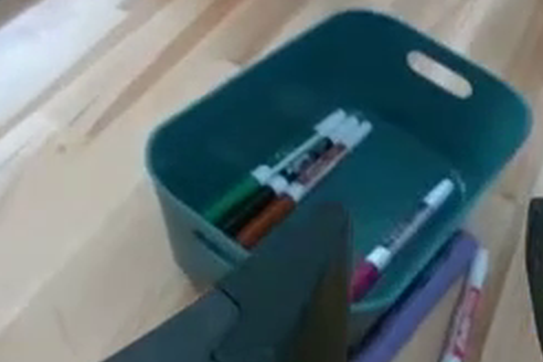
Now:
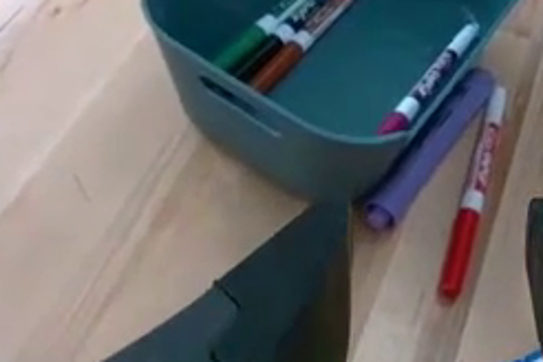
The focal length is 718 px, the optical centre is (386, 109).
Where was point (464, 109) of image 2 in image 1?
[446, 271]
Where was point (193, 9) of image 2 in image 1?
[191, 159]
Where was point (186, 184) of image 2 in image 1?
hidden
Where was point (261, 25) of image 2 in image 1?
[256, 175]
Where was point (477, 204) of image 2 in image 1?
out of view
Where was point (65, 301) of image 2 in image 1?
out of view
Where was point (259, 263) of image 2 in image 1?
on the gripper
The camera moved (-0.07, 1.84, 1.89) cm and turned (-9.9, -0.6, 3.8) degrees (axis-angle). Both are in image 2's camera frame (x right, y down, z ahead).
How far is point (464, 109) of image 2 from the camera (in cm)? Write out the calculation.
Match in image 1: (446, 271)
Lens distortion: small
With the camera's turn undone = (446, 271) rotated by (9.9, 0.6, -3.8) degrees = (458, 140)
Parallax in y = 140 - 109 = 31 px
Pixels from centre = 140 - 109 = 31 px
Depth = (focal length · move down - pixels from centre · move ahead) / parallax = (718 · 1.84 - 31 · 1.89) / 31 = (1321.12 - 58.59) / 31 = 1262.53 / 31 = 40.7 cm
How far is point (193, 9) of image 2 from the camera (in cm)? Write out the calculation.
Match in image 1: (191, 159)
Lens distortion: small
With the camera's turn undone = (191, 159) rotated by (9.9, 0.6, -3.8) degrees = (198, 47)
Parallax in y = 47 - 9 = 38 px
Pixels from centre = 47 - 109 = -62 px
Depth = (focal length · move down - pixels from centre · move ahead) / parallax = (718 · 1.84 - (-62) · 1.89) / 38 = (1321.12 - (-117.18)) / 38 = 1438.3 / 38 = 37.9 cm
